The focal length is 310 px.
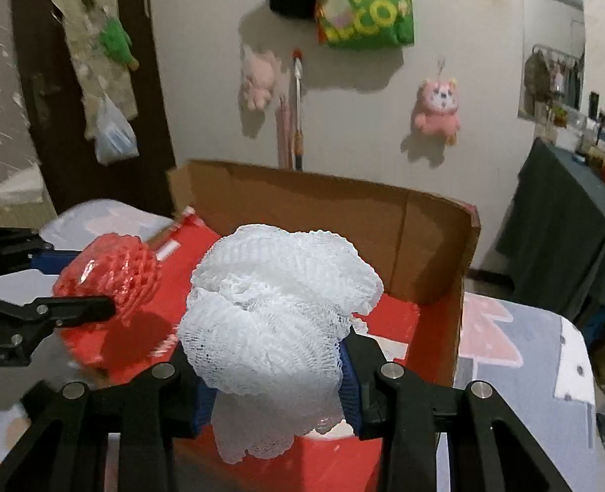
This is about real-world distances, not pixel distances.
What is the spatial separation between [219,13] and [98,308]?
1.452 m

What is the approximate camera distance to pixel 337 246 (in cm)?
11.4

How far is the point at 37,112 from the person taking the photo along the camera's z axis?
2.612 ft

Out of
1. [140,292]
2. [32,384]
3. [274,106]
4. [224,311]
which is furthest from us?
[274,106]

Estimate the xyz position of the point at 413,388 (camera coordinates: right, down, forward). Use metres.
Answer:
(0.030, 0.037, 0.071)

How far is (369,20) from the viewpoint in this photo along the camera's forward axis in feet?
2.498

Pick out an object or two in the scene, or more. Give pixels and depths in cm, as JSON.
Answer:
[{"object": "cardboard box", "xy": [377, 225], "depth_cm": 31.3}]

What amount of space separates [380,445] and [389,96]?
1.167 meters

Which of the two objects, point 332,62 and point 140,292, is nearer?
point 140,292

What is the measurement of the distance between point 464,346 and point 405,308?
8.4 centimetres

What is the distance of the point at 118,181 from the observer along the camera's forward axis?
1322 mm

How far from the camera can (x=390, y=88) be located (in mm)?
1043

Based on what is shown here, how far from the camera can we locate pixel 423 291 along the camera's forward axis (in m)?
0.329

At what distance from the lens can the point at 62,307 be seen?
136 mm

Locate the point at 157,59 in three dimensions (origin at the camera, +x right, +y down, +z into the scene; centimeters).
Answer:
(-77.4, -101.7, 131.3)

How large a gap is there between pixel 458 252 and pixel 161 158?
169.4 cm

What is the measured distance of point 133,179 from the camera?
4.650 feet
